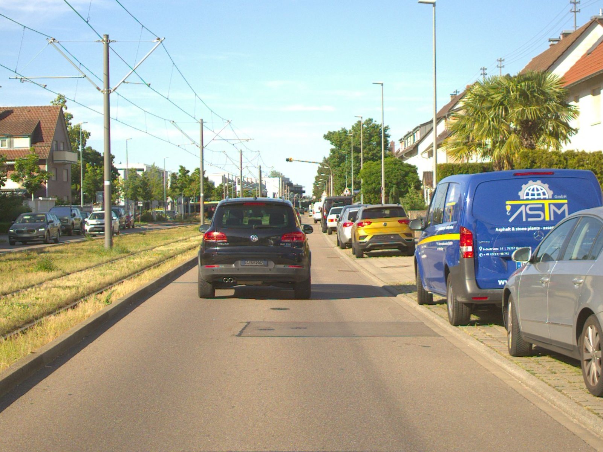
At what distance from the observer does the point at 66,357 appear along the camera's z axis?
12.7 metres

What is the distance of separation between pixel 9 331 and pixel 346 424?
722cm

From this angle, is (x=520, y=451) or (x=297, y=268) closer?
(x=520, y=451)

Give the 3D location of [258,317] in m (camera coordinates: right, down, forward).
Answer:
(-0.58, 1.22, 17.37)

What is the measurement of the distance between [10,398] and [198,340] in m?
4.73

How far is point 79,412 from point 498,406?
315 cm

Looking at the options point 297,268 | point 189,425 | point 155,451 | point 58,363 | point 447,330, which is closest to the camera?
point 155,451

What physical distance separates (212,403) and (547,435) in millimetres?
2699

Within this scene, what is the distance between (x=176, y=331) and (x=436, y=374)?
14.9 ft

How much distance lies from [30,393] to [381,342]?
509 centimetres

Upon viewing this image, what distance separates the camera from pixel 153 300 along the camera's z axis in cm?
2009

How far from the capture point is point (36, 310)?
1821 centimetres

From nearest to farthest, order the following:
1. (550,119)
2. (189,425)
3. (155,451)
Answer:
(155,451) < (189,425) < (550,119)

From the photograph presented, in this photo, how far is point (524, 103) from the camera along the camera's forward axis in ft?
125

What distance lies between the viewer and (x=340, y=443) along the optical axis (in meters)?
8.33

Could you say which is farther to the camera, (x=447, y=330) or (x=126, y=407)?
(x=447, y=330)

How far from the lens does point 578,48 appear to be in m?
66.5

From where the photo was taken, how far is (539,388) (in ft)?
35.4

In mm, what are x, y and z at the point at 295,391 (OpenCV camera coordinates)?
(-48, 1339, 10513)

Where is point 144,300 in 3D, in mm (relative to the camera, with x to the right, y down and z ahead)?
(-2417, 1148, 19926)

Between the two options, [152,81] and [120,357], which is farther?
[152,81]

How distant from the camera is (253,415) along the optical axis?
9370mm

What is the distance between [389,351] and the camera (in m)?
13.4
